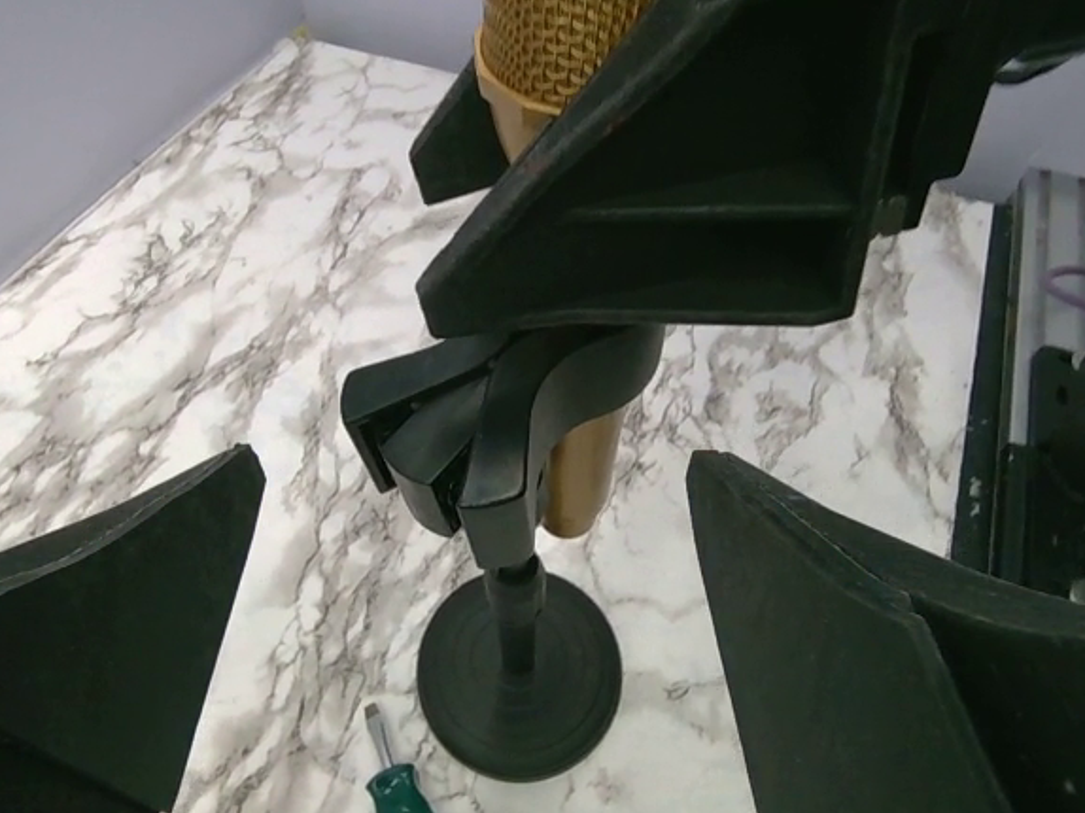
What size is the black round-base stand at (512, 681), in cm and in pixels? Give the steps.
Actual span ≈ 10.9 cm
Endpoints: (446, 748), (593, 601)
Span in the image = √((593 - 446)² + (748 - 601)²) = 208 px
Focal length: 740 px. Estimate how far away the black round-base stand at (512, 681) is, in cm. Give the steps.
Depth = focal length × actual span / span in the image = 740 × 10.9 / 208 = 38.8 cm
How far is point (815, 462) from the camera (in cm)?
47.4
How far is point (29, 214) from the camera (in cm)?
60.3
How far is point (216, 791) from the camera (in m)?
0.370
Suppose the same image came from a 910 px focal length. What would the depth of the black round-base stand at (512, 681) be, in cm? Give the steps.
Depth = focal length × actual span / span in the image = 910 × 10.9 / 208 = 47.7 cm
